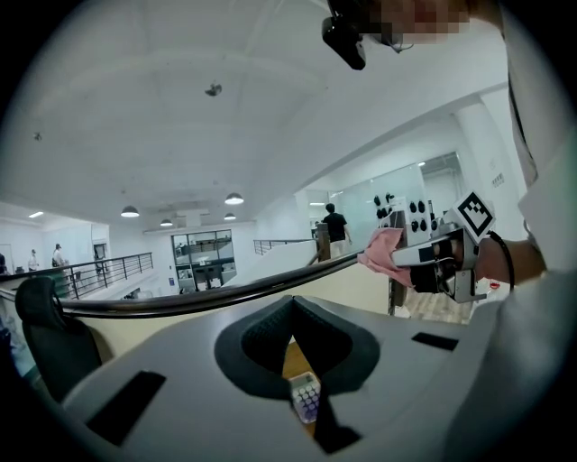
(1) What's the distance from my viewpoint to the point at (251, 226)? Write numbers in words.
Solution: eighteen feet
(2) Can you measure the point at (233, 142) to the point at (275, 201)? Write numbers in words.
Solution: seven feet
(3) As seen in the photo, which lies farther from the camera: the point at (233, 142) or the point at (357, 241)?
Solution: the point at (357, 241)
